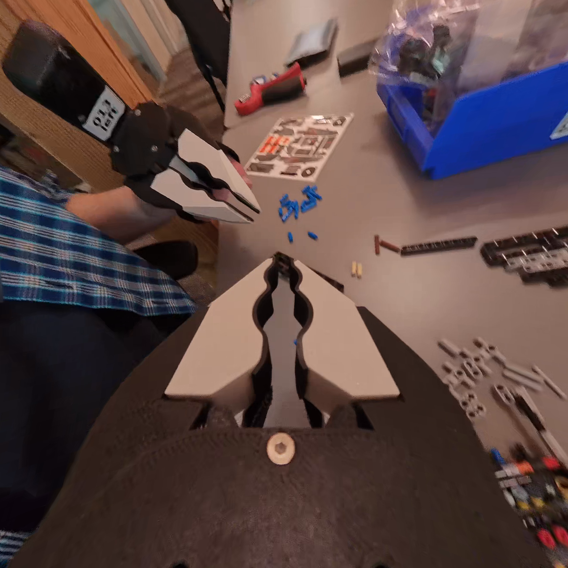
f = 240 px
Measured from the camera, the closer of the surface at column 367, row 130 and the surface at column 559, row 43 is the surface at column 559, row 43.
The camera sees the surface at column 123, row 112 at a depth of 0.223 meters.
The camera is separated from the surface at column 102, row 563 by 0.036 meters.
